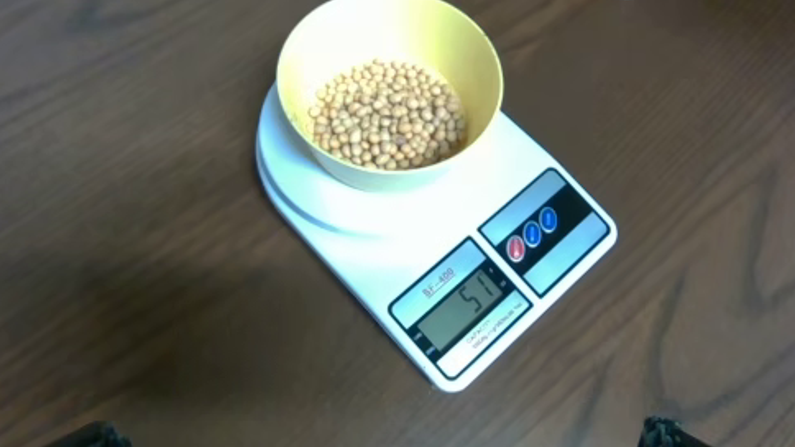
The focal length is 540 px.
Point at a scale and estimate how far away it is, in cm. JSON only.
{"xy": [457, 255], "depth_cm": 31.0}
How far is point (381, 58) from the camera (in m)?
0.326
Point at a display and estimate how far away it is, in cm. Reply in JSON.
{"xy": [472, 299], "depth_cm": 30.5}
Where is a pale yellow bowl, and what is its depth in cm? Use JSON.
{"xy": [388, 23], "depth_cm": 31.2}
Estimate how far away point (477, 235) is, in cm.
31.6
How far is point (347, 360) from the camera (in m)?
0.308
